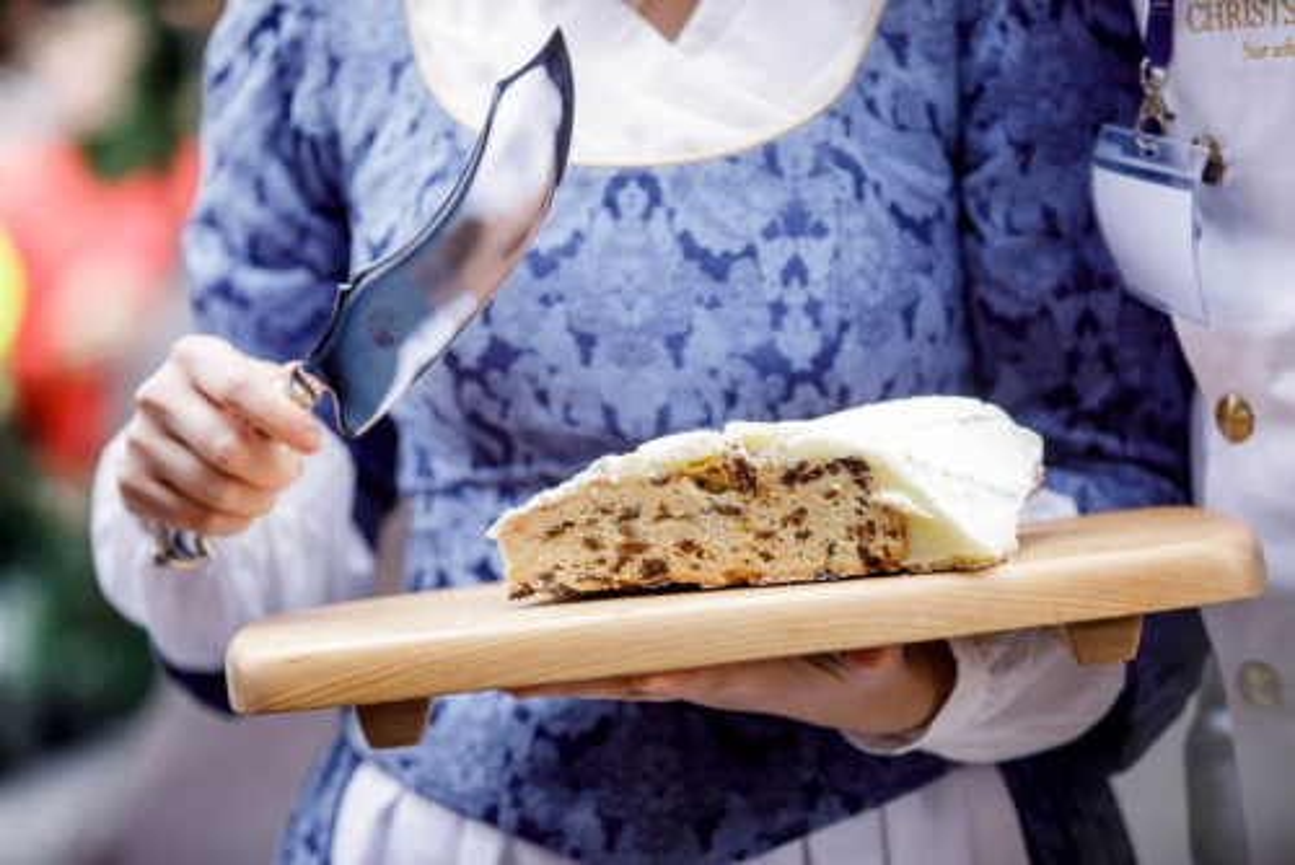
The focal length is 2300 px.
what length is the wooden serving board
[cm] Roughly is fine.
36 cm
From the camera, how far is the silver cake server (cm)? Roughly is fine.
89 cm
